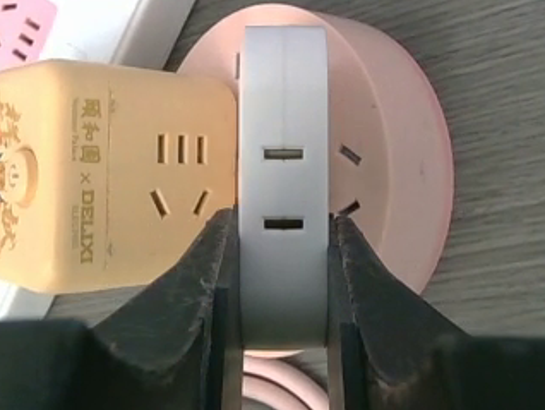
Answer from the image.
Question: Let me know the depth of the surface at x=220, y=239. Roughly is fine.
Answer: Approximately 5 in.

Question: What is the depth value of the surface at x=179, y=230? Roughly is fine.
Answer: Estimated at 6 in.

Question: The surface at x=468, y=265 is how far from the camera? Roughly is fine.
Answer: The depth is 8 in.

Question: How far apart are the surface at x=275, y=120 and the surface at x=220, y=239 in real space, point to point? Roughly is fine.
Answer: The distance is about 1 in.

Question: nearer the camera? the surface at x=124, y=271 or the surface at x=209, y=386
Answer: The surface at x=209, y=386, by the look of it.

